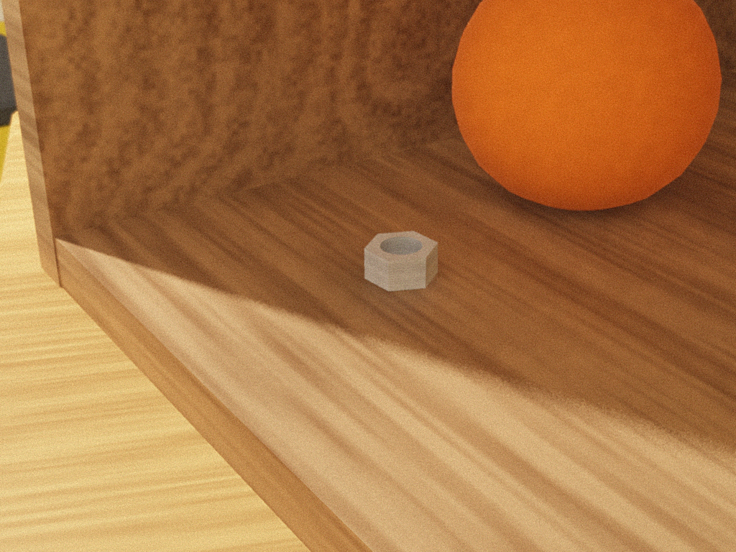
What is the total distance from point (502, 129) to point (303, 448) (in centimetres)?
11.4

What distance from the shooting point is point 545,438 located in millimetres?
244

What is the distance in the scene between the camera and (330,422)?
25.1cm

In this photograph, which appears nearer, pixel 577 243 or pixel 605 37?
pixel 605 37

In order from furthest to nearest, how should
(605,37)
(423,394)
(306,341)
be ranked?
(605,37)
(306,341)
(423,394)

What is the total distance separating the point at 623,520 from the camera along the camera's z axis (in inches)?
8.69

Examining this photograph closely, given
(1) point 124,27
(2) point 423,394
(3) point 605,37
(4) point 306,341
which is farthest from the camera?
(1) point 124,27

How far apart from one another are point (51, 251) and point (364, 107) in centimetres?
10.3

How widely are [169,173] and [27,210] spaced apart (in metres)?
0.07

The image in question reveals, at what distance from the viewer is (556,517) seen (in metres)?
0.22

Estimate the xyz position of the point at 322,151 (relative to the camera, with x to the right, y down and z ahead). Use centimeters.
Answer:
(-1.4, -3.8, 37.3)

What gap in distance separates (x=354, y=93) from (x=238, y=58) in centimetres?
4.2

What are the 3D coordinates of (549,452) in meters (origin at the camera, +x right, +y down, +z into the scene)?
(0.035, 0.034, 0.240)

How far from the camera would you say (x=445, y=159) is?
38.2cm

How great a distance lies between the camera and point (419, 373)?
0.27m

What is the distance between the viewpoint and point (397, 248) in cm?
31.2

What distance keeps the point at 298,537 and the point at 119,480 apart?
0.143ft

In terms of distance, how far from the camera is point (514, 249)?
323mm

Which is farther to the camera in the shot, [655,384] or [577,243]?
[577,243]

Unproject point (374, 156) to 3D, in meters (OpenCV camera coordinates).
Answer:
(0.002, -0.037, 0.384)

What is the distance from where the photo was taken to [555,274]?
12.18 inches

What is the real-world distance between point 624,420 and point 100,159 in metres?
0.16
